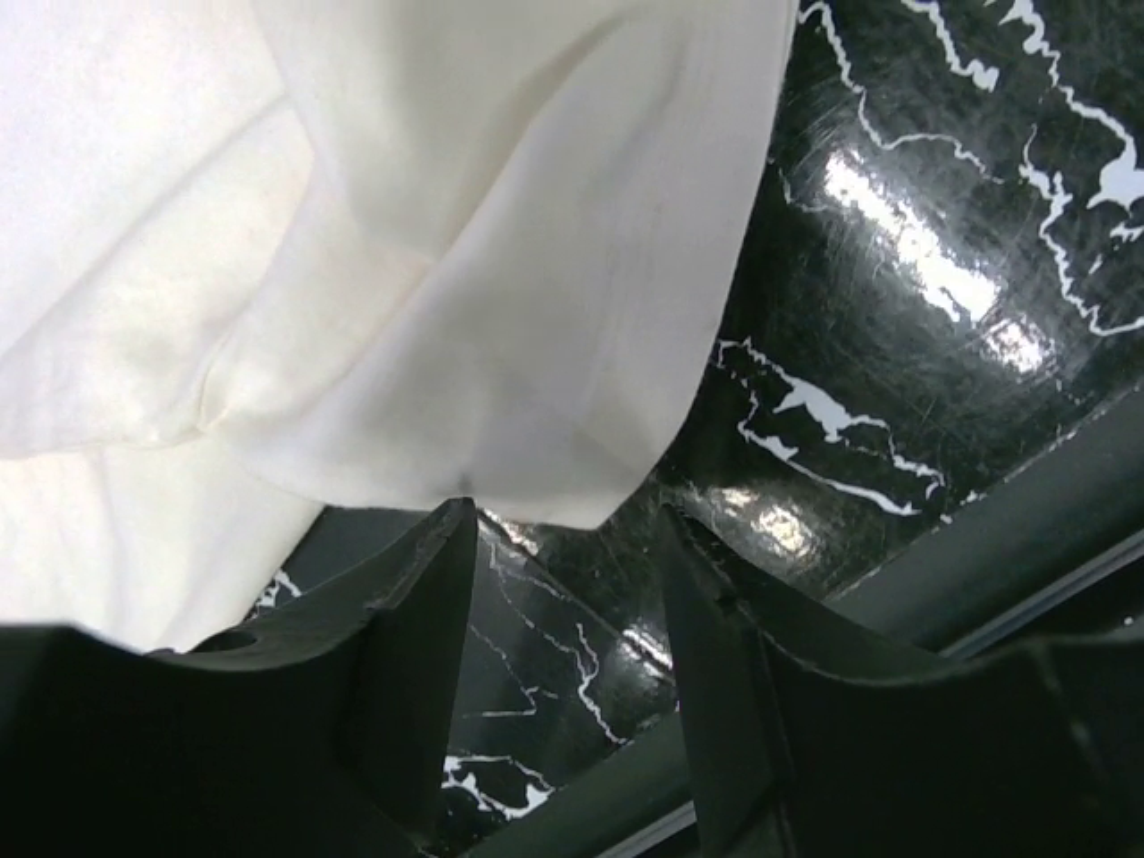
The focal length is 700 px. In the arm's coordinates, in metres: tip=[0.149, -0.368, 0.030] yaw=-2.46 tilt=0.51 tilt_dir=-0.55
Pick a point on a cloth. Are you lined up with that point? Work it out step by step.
Cloth: at (344, 251)
Spot straight below the gripper: (574, 504)
Offset right in the image ≈ -0.047 m
Offset up in the image ≈ 0.055 m
Image right, in the arm's axes = (cos(yaw), sin(yaw)) = (cos(-2.46), sin(-2.46)) = (-0.777, -0.630)
Image up, in the arm's axes = (-sin(yaw), cos(yaw)) = (0.630, -0.777)
Move = offset right × image right + offset up × image up = -0.047 × (-0.777, -0.630) + 0.055 × (0.630, -0.777) = (0.071, -0.013) m
Goal = tip + move = (0.149, -0.368) + (0.071, -0.013) = (0.220, -0.381) m
Length of the move = √(0.071² + (-0.013)²) = 0.072 m
Lined up (within 0.02 m)? 0.072 ≥ 0.02, so no
